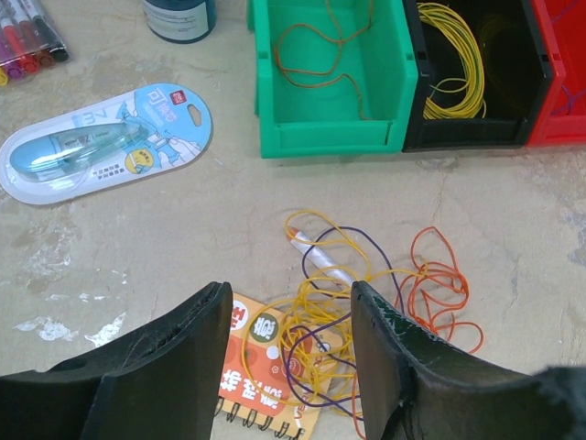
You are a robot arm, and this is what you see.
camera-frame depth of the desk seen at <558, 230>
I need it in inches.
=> 14.4 inches.
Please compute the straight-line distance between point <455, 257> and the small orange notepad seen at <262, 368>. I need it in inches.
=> 7.6 inches.
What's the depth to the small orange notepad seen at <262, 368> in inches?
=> 11.5 inches.
